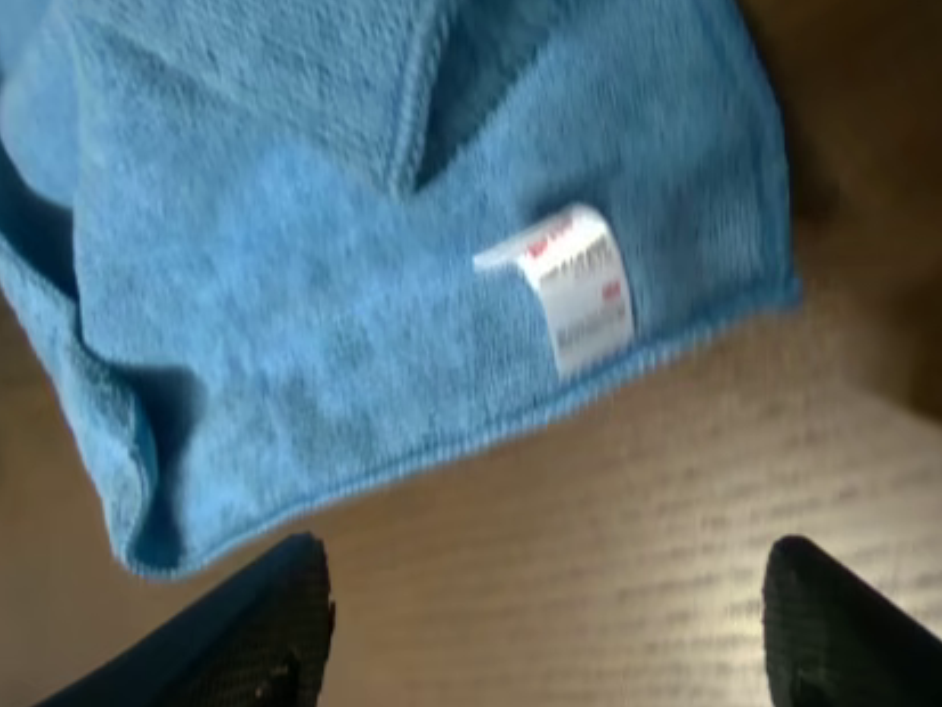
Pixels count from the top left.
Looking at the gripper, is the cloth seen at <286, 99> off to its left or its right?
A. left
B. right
A
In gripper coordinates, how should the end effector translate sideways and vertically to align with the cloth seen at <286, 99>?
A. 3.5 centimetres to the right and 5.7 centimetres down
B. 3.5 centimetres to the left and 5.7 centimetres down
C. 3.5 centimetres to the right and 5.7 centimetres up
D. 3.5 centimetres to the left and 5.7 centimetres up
D
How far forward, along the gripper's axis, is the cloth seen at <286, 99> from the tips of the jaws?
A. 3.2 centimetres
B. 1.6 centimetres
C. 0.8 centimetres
A
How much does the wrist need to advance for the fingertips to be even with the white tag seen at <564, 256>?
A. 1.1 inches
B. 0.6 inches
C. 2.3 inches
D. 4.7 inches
C
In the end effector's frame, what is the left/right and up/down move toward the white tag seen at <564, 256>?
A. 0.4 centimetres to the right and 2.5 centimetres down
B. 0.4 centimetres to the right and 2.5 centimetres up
B
